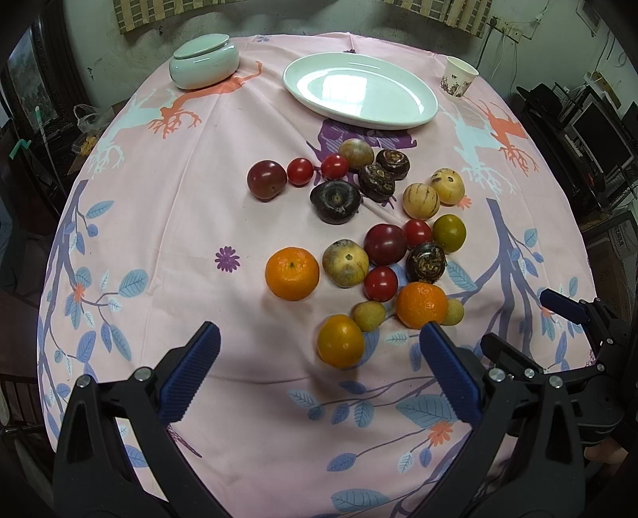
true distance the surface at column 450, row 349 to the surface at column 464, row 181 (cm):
29.3
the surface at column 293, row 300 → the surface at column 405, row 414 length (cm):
14.5
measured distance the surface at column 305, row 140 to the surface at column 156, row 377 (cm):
28.6
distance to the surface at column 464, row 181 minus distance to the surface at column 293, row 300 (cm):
8.9
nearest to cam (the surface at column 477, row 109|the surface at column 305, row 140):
surface at column 305, row 140
